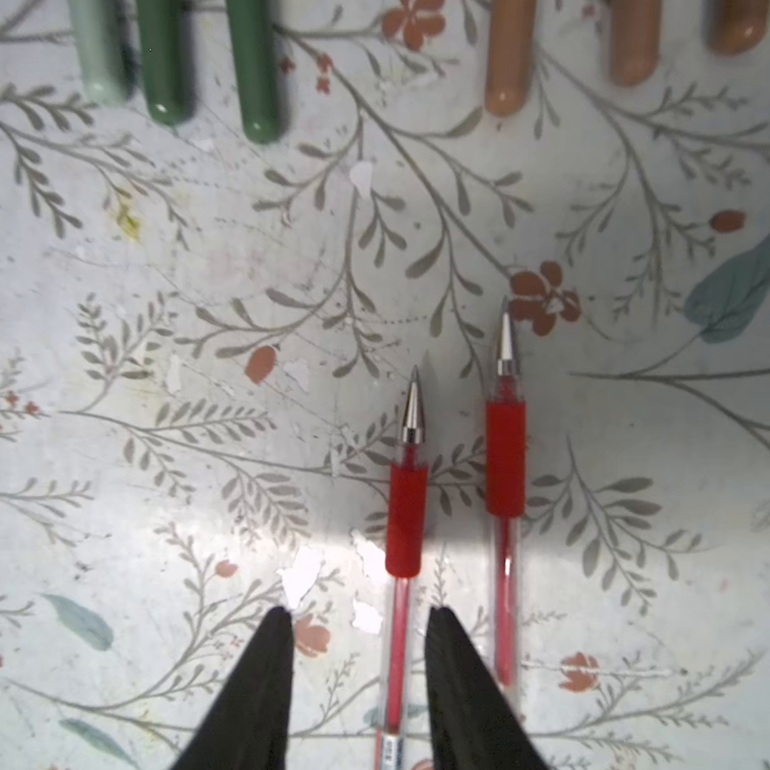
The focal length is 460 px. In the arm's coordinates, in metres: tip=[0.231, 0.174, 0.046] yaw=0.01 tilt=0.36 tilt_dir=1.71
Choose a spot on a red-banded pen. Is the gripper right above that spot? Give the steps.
Red-banded pen: at (403, 512)
Where the gripper would land: (375, 543)
Offset right in the image ≈ 0.008 m
Offset up in the image ≈ 0.013 m
Image right, in the arm's axes = (cos(yaw), sin(yaw)) = (cos(0.01), sin(0.01)) = (1.000, 0.010)
Image up, in the arm's axes = (-sin(yaw), cos(yaw)) = (-0.010, 1.000)
Move = offset right · image right + offset up · image up = 0.008 · (1.000, 0.010) + 0.013 · (-0.010, 1.000) = (0.008, 0.013) m
New position = tip + move = (0.231, 0.174) + (0.008, 0.013) = (0.239, 0.187) m
Length of the move = √(0.008² + 0.013²) = 0.015 m
Lined up (within 0.02 m)? 0.015 < 0.02, so yes
